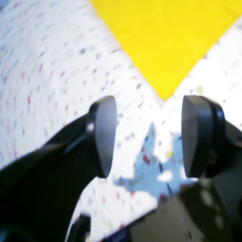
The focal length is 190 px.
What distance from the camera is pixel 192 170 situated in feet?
0.293

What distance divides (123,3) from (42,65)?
20.1 centimetres

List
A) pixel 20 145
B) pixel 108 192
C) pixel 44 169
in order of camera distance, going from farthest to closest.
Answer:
pixel 20 145 > pixel 108 192 > pixel 44 169

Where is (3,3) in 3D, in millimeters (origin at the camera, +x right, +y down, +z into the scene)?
(-277, -280, 512)

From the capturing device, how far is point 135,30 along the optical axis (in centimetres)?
29.3

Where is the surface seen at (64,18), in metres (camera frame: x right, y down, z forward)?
(-0.104, -0.194, 0.388)

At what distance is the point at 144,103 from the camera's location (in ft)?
0.901

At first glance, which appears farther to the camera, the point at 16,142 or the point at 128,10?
the point at 16,142

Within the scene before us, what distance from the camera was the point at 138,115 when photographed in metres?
0.279

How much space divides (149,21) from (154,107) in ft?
0.421

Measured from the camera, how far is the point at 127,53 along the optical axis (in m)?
0.299

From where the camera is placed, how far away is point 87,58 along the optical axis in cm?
34.6

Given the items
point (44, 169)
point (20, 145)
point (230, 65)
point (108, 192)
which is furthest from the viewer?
point (20, 145)

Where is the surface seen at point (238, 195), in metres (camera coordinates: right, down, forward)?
(0.046, 0.030, 0.069)

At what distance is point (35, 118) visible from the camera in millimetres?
412

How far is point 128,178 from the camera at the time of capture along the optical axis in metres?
0.278

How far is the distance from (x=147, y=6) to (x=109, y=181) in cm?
26.9

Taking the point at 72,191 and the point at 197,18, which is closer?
the point at 72,191

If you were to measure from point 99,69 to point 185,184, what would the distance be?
0.223 meters

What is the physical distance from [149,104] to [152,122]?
2.6cm

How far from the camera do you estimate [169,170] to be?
0.800 ft

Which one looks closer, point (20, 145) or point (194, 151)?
point (194, 151)

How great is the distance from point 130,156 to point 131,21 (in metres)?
0.207
